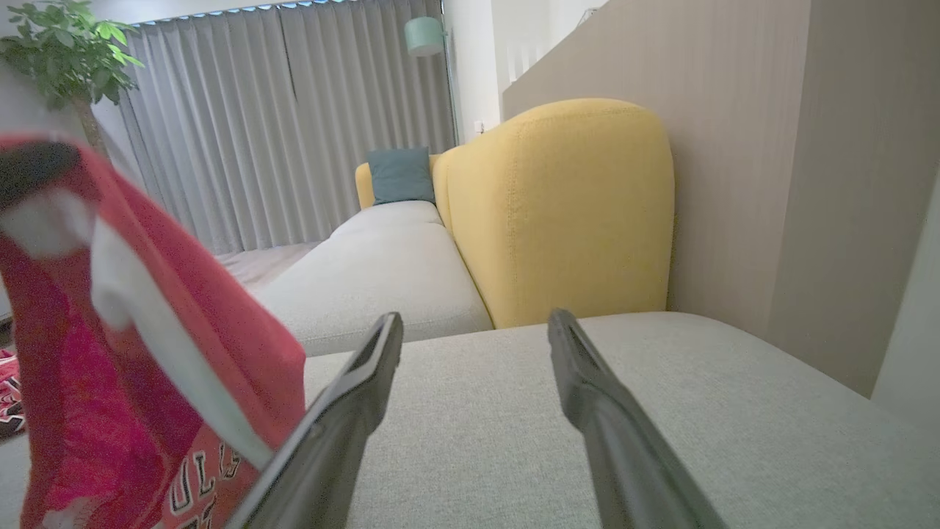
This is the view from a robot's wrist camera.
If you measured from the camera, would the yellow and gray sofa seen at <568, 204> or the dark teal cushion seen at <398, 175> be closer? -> yellow and gray sofa
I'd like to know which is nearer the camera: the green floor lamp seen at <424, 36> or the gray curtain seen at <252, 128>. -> green floor lamp
